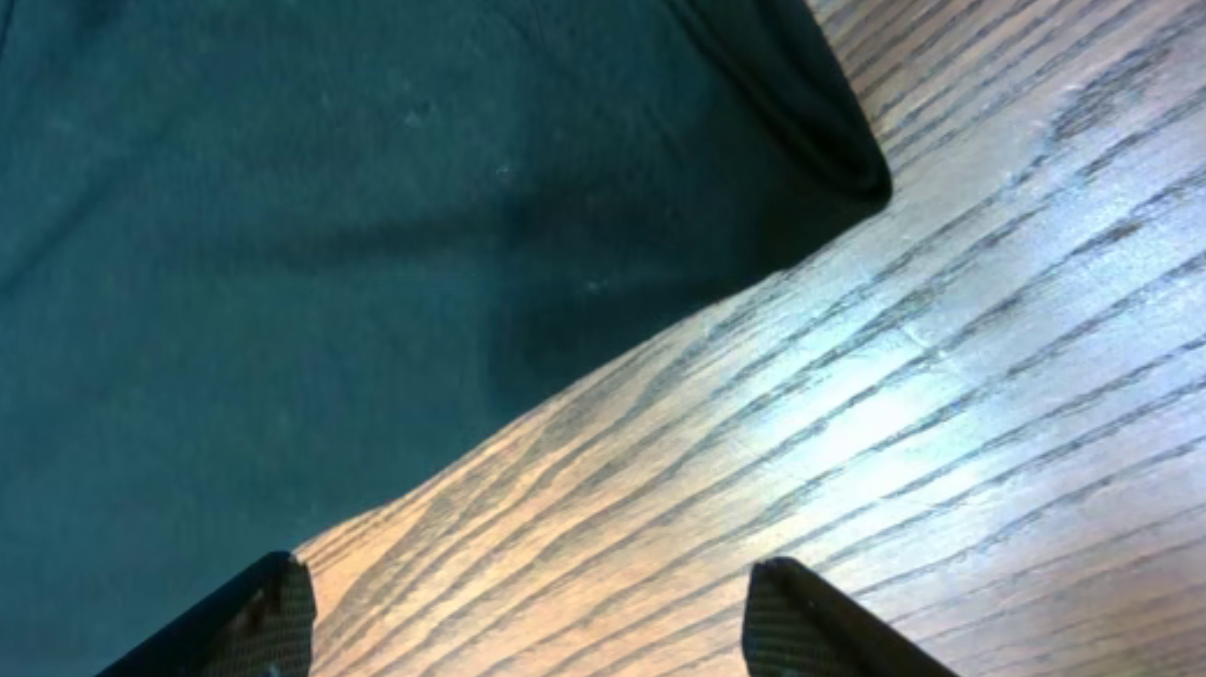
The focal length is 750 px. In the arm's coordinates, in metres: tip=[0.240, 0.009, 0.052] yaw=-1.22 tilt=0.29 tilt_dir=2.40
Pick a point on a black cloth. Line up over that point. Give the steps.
Black cloth: pixel (272, 172)
Going straight down, the gripper lands at: (607, 344)
Error right in the image ≈ -0.065 m
Error up in the image ≈ 0.028 m
Image right, in the arm's axes = (cos(yaw), sin(yaw)) = (cos(-1.22), sin(-1.22)) = (0.344, -0.939)
Image up, in the arm's axes = (-sin(yaw), cos(yaw)) = (0.939, 0.344)
Move = error right × image right + error up × image up = -0.065 × (0.344, -0.939) + 0.028 × (0.939, 0.344) = (0.004, 0.071) m
Goal = tip + move = (0.240, 0.009) + (0.004, 0.071) = (0.244, 0.080) m
Length of the move = √(0.004² + 0.071²) = 0.071 m
Lined up before the move (within 0.02 m)? 0.071 ≥ 0.02, so no
